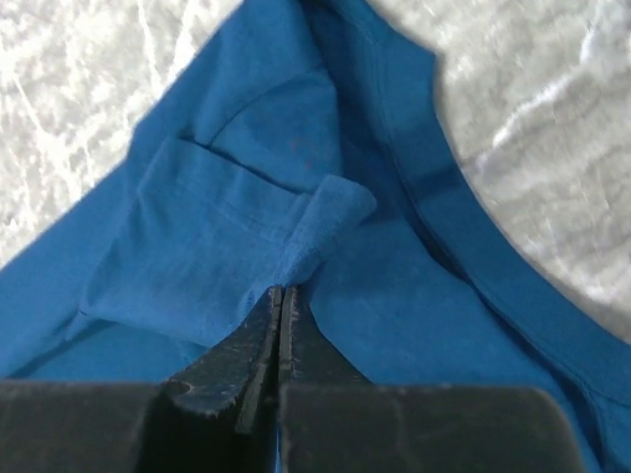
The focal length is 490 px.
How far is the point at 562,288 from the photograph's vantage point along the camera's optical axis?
7.69 inches

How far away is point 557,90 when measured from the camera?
0.611ft

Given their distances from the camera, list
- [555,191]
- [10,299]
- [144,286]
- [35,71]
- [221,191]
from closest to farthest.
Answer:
[555,191], [221,191], [144,286], [35,71], [10,299]

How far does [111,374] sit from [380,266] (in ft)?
0.764

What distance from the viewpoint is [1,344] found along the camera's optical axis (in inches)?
15.51

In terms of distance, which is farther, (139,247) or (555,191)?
(139,247)

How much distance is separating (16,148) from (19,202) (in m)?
0.044

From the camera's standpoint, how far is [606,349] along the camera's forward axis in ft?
0.600

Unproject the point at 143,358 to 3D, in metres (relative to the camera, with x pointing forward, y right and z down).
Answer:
(0.331, -0.118, 0.084)

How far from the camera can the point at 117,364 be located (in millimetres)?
343

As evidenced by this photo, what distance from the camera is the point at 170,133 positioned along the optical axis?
276mm

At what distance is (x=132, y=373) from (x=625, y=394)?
29.1 cm

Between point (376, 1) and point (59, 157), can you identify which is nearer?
point (376, 1)

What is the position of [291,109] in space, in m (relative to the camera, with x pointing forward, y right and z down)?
(0.235, -0.012, -0.061)

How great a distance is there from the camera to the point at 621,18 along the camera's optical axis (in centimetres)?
17.3

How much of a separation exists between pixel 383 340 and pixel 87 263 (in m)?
0.218

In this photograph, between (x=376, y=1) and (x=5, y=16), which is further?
(x=5, y=16)

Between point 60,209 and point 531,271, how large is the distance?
322 millimetres

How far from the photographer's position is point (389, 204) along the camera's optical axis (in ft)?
0.719

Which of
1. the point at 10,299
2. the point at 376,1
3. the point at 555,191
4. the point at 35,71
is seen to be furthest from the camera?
the point at 10,299

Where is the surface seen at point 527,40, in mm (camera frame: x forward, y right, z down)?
(188, 81, -75)

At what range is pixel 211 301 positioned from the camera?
262mm

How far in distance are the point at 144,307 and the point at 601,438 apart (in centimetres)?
23.5
